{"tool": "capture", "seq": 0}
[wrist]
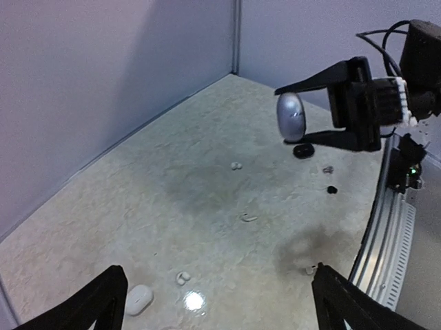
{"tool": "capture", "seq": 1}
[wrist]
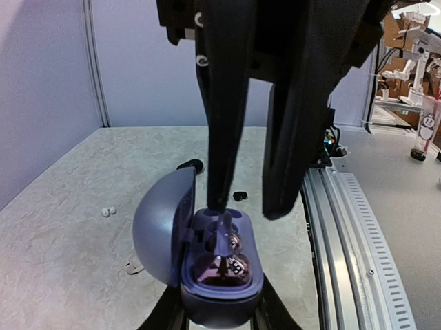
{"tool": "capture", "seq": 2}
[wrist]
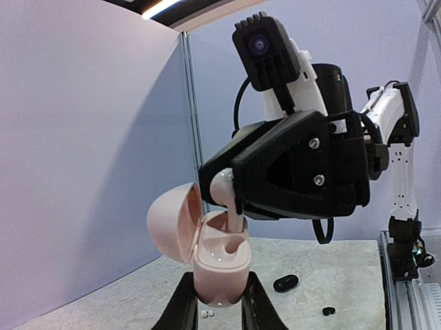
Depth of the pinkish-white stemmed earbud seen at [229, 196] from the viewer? 0.094 meters
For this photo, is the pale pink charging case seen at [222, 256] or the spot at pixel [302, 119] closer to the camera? The pale pink charging case seen at [222, 256]
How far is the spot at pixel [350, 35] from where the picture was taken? 0.641 meters
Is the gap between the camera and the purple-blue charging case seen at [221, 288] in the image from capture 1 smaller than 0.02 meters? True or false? False
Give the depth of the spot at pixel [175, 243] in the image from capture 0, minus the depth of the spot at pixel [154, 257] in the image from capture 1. 0.402 meters
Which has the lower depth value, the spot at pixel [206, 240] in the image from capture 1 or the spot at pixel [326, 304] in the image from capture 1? The spot at pixel [206, 240] in the image from capture 1
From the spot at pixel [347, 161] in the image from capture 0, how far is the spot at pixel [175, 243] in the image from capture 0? 0.522 meters
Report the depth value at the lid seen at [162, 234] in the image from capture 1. 0.062 meters
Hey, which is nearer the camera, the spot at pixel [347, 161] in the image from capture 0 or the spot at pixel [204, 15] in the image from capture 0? The spot at pixel [347, 161] in the image from capture 0
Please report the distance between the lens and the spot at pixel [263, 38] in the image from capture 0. 0.861 meters
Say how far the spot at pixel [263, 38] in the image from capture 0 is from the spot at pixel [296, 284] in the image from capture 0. 0.880 meters
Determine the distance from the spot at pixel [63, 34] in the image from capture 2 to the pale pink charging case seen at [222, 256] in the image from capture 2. 0.755 meters
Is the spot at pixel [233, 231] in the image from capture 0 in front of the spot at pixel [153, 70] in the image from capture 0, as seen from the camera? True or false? True
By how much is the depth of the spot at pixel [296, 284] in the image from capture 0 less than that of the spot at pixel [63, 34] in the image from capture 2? 0.118 meters
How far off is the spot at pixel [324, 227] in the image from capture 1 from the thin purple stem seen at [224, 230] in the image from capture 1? 0.359 meters
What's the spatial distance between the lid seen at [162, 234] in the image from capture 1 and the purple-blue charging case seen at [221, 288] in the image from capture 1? 0.023 meters
